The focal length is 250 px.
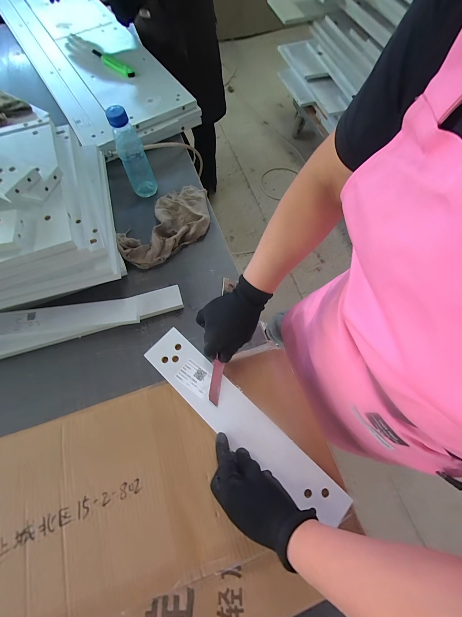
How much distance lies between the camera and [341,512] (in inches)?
13.52

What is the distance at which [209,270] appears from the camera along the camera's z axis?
0.579m

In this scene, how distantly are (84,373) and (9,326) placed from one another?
17.0cm

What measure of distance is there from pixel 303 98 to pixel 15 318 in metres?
1.785

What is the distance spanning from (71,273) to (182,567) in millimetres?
478

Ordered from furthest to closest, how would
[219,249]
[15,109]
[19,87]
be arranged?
1. [19,87]
2. [15,109]
3. [219,249]

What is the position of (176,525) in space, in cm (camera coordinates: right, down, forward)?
(-7.6, 30.2, 35.2)

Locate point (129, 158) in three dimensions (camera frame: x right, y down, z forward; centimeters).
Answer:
(-22.8, -33.9, 57.0)

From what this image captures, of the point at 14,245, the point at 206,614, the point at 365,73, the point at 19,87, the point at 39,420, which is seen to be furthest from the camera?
the point at 365,73

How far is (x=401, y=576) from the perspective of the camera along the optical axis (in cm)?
19.5

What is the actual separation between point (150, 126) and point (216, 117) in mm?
661

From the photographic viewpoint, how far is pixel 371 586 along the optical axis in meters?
0.202

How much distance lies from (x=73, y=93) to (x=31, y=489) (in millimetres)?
964

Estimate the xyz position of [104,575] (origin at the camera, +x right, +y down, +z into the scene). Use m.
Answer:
(-0.166, 0.350, 0.331)

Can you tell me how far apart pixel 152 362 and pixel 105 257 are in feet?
0.700

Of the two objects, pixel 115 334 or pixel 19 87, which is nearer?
pixel 115 334

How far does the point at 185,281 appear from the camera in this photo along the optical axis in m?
0.567

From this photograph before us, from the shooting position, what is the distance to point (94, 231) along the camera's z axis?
470 millimetres

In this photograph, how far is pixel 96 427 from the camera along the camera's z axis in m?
0.400

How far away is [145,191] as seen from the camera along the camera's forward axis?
0.659 m

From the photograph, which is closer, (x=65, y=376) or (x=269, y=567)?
(x=269, y=567)

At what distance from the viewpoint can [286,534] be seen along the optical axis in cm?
26.4

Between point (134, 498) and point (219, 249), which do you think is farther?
point (219, 249)
